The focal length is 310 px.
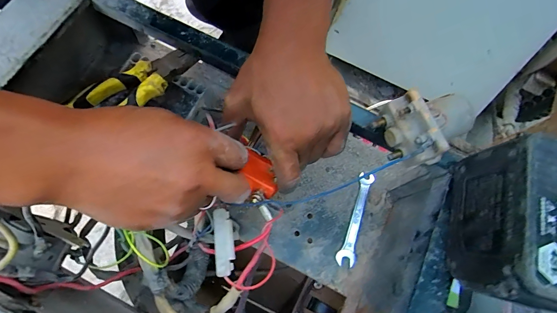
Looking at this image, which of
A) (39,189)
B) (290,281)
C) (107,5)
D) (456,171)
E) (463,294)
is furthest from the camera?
(290,281)

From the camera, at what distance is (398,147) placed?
0.831 feet

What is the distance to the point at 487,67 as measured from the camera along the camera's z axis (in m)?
0.775

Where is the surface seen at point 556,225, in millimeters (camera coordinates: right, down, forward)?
(175, 44, 196)

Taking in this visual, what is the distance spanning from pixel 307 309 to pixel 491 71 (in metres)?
0.714

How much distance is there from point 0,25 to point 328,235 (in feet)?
1.316

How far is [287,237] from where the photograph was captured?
1.250 feet

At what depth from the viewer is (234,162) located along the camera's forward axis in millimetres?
232

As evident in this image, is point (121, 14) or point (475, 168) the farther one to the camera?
point (121, 14)

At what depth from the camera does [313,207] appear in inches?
15.55

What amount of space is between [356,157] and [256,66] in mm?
213

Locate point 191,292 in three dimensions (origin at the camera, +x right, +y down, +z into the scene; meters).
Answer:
(-0.102, 0.159, 0.362)

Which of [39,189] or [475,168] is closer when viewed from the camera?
[39,189]

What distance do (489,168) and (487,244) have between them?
59 mm

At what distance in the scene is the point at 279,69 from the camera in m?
0.251

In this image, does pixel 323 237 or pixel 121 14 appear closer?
pixel 121 14

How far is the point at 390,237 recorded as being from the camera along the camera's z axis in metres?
0.362

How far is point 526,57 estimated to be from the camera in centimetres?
62.8

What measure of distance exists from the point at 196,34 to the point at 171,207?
0.183m

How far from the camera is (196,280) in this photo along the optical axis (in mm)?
375

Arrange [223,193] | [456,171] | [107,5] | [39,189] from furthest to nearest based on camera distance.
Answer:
1. [107,5]
2. [456,171]
3. [223,193]
4. [39,189]

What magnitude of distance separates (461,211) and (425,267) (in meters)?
0.055

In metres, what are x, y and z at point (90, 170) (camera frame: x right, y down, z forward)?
(-0.111, 0.008, 0.184)
